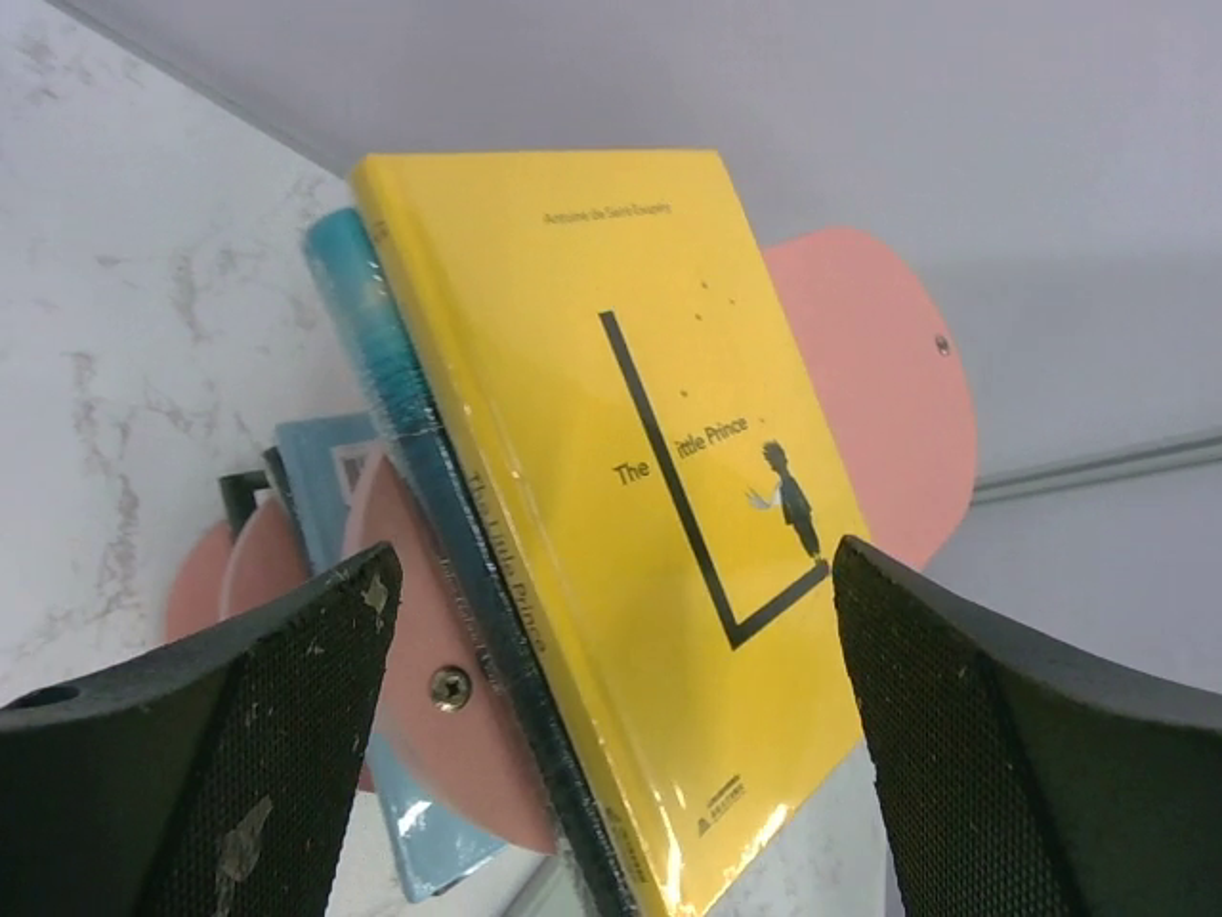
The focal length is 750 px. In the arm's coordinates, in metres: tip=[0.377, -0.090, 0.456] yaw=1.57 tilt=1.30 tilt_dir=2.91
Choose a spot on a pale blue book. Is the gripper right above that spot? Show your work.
Pale blue book: pixel (440, 849)
Going straight down, the gripper lands at: (427, 604)
Error right in the image ~ 0.079 m
Error up in the image ~ -0.085 m
Image right, in the arm's axes = (cos(yaw), sin(yaw)) = (cos(1.57), sin(1.57)) = (0.001, 1.000)
Image up, in the arm's axes = (-sin(yaw), cos(yaw)) = (-1.000, 0.001)
Move = error right * image right + error up * image up = 0.079 * (0.001, 1.000) + (-0.085) * (-1.000, 0.001) = (0.085, 0.079) m
Goal = tip + move = (0.377, -0.090) + (0.085, 0.079) = (0.462, -0.011) m
Length of the move = sqrt(0.085**2 + 0.079**2) = 0.116 m
Lined up (within 0.02 m)? 0.116 >= 0.02, so no
